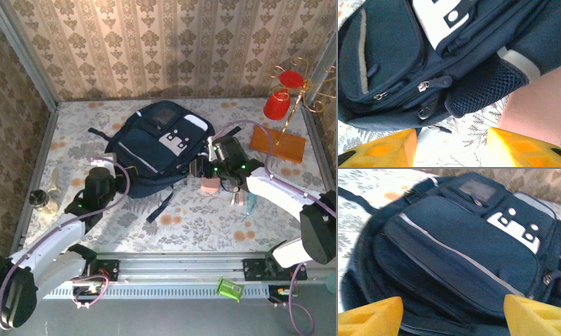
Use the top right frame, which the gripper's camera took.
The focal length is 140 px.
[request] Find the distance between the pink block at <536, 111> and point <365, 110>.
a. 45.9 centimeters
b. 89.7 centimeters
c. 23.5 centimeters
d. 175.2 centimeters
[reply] c. 23.5 centimeters
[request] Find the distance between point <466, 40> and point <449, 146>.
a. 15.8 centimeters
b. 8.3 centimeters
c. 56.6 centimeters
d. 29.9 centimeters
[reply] a. 15.8 centimeters
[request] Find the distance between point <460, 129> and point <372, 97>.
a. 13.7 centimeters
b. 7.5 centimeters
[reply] a. 13.7 centimeters
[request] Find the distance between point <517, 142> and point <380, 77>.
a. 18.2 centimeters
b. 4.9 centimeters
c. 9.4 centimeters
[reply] a. 18.2 centimeters
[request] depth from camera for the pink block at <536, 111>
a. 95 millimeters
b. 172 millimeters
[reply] b. 172 millimeters
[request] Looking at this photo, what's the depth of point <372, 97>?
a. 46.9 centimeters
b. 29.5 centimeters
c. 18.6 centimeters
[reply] c. 18.6 centimeters
